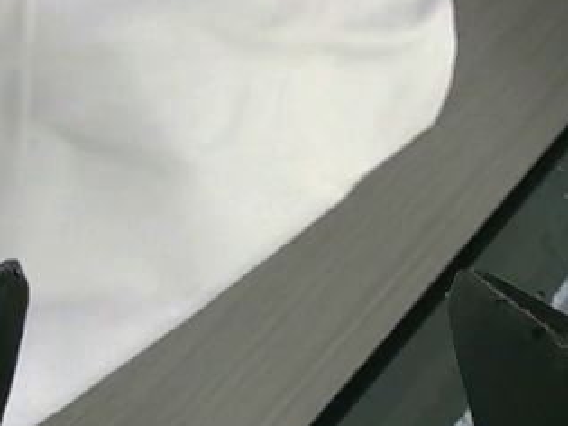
(1) Which is closer to where the photo was taken from, the point at 559,360 or the point at 166,369?
(1) the point at 166,369
(2) the point at 559,360
Solution: (2)
(2) Depth order question: does the point at 469,385 come after the point at 262,185 going away from the camera?
(1) No
(2) Yes
Solution: (1)
(3) Can you tell how far the point at 439,210 is from the camera?
(1) 2.4 inches
(2) 8.2 inches
(3) 15.2 inches
(4) 4.4 inches
Solution: (3)
(4) Depth of the point at 56,273 from the viewer?
(1) 4.0 inches
(2) 8.1 inches
Solution: (2)
